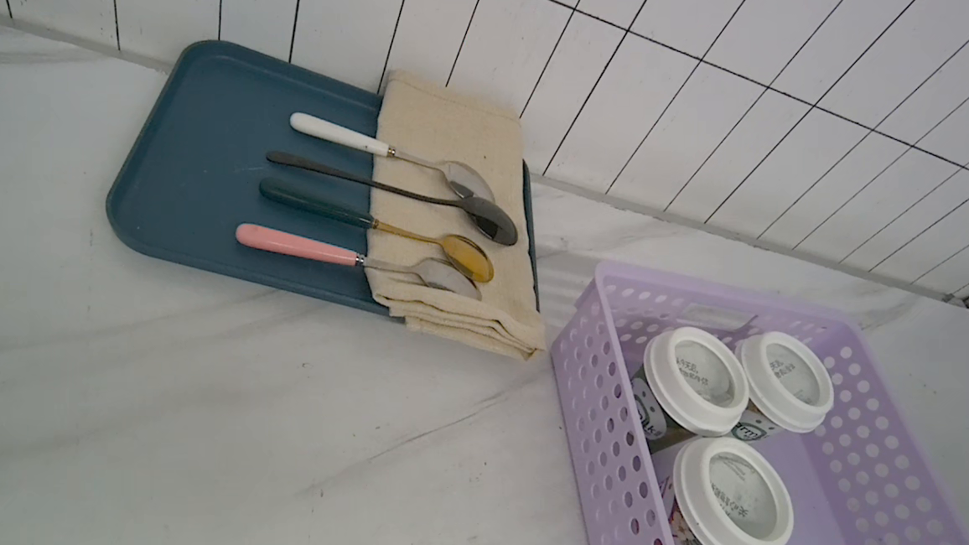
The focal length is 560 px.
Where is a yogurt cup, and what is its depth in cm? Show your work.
Position in the image: (790, 386)
Endpoints: (781, 429), (788, 334)
Apparent size = √((788 - 781)² + (429 - 334)²) = 95 px
Physical size ≈ 7.1 cm
Distance from the camera = focal length × physical size / apparent size = 560 × 7.1 / 95 = 41.9 cm
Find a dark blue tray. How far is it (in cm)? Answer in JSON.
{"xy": [181, 197], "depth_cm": 39.3}
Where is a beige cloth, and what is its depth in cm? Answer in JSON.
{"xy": [432, 124], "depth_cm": 49.5}
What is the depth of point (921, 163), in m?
0.591
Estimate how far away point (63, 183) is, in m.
0.373
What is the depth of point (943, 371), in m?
0.636
